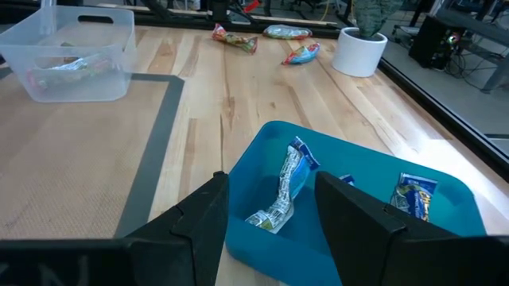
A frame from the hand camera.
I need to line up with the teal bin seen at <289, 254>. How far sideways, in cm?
Best guess: 1.4 cm right.
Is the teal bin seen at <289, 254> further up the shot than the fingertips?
No.
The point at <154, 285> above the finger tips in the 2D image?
No.
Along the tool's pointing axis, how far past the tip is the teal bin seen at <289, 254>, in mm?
Looks like 41 mm.
